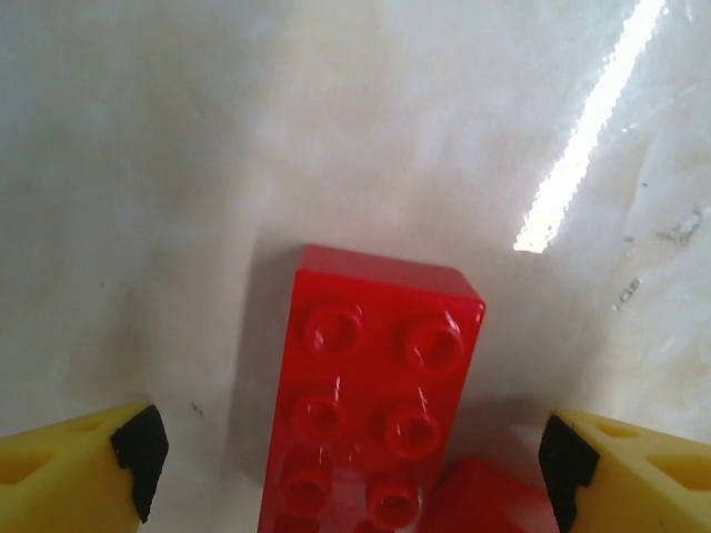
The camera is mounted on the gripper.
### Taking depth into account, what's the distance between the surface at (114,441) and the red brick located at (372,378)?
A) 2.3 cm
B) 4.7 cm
B

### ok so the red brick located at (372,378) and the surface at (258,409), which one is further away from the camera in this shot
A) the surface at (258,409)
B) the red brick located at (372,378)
A

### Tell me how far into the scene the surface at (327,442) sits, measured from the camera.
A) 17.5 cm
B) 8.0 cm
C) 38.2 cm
B

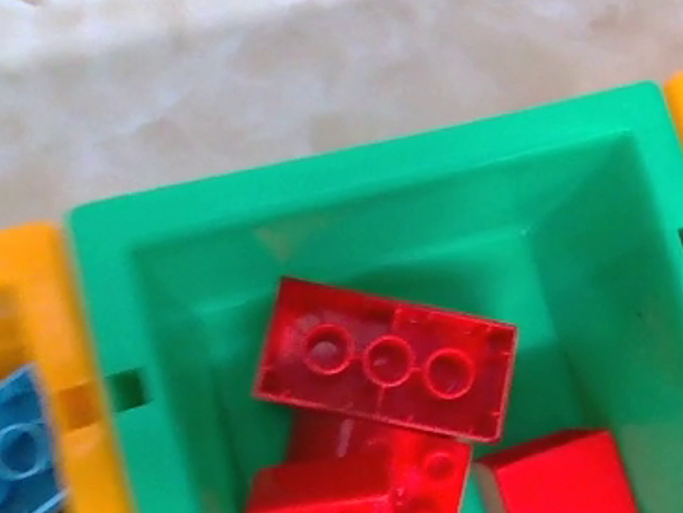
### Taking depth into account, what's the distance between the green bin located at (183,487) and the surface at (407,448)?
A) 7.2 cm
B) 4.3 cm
A

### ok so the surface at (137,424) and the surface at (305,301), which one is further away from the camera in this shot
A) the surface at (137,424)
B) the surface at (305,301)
B

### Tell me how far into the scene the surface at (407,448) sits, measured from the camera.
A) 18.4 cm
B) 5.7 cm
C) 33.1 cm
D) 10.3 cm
A

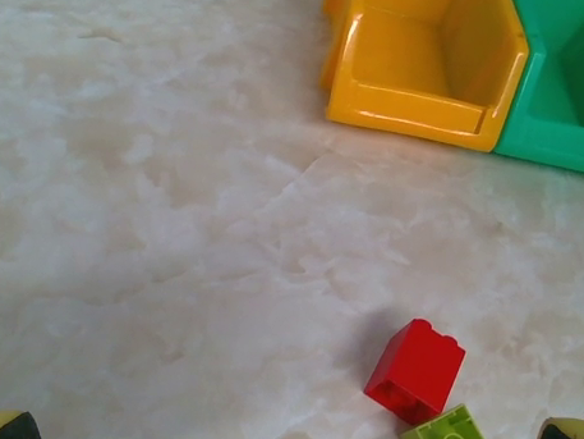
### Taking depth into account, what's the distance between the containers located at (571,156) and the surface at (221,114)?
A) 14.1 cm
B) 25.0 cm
B

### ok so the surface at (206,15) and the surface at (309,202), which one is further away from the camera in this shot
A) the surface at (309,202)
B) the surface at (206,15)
B

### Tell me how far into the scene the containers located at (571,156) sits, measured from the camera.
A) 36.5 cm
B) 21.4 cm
A

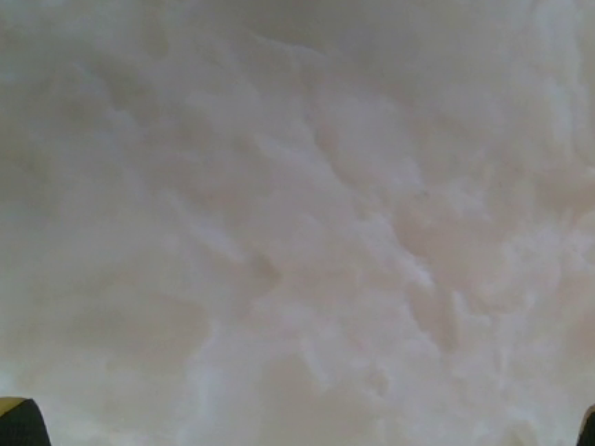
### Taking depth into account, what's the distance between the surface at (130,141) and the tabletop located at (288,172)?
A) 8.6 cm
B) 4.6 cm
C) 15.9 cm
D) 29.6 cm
B

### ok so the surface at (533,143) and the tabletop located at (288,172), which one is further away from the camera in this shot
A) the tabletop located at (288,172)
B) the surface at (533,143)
B

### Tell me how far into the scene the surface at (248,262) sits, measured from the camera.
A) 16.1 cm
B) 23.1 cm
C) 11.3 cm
A

